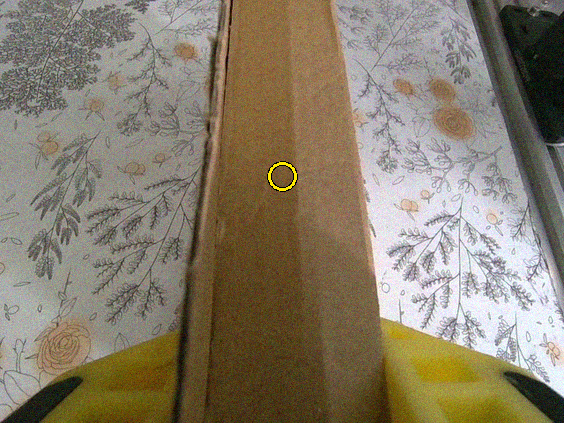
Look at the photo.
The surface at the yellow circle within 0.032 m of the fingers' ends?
no
